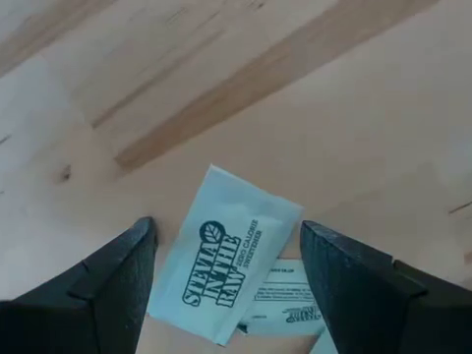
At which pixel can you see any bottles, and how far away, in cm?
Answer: I'd need a view that shows the bottles, and this one doesn't.
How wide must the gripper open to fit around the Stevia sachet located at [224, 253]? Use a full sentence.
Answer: The physical width of the Stevia sachet located at [224, 253] comes out to 3.5 cm.
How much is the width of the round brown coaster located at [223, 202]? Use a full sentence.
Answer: I can't see the round brown coaster here.
